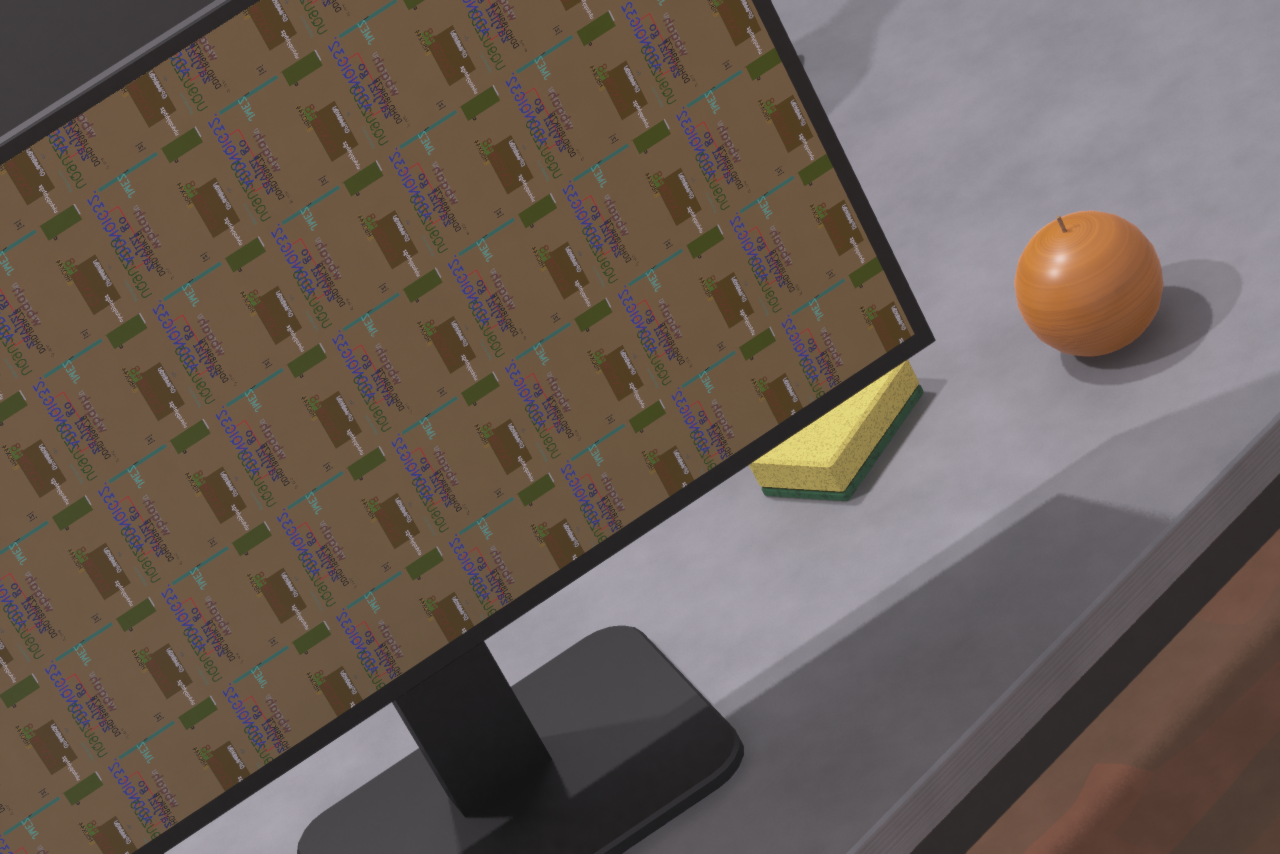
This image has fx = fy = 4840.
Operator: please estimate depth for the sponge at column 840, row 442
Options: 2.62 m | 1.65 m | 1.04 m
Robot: 2.62 m
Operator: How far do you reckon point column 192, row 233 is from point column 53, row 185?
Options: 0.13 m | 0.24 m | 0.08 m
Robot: 0.08 m
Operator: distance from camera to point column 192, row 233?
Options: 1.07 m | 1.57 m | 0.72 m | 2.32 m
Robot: 2.32 m
